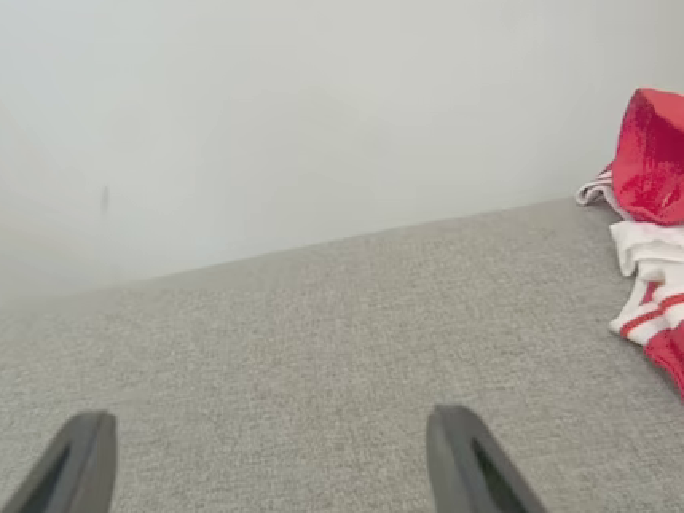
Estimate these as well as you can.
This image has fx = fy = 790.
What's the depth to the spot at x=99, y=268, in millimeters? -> ~536 mm
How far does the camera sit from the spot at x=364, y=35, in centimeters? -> ~49.5 cm
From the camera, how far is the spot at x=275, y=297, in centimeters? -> ~32.3 cm
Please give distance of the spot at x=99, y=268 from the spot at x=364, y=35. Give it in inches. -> ~9.0 in
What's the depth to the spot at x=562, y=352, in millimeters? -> ~245 mm
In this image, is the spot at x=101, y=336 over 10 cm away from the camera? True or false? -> True
